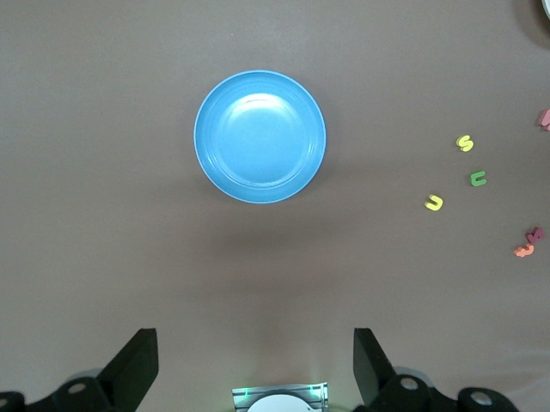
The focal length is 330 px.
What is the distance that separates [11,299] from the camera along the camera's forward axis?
1.960 feet

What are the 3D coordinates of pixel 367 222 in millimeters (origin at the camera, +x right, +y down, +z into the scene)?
(153, 22, 569)

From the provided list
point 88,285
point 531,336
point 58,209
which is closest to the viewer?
point 58,209

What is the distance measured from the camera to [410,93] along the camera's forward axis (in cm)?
50.6

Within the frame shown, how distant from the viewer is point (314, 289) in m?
0.61

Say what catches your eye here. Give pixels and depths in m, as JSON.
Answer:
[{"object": "blue plate", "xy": [260, 136], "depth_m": 0.515}]

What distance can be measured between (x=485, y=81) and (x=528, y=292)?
402 millimetres

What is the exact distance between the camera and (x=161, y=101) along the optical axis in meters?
0.50

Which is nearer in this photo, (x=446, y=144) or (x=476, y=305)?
(x=446, y=144)

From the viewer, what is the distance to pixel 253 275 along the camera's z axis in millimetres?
594

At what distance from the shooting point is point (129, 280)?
23.25 inches

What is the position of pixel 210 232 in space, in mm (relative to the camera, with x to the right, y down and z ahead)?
(-113, 38, 566)

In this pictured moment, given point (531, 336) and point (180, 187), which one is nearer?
point (180, 187)

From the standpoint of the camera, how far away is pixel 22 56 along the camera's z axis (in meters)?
0.48

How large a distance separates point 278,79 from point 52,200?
0.41m

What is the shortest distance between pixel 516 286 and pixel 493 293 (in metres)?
0.04

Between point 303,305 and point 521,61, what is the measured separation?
525 mm

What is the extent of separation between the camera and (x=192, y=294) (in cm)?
60.3
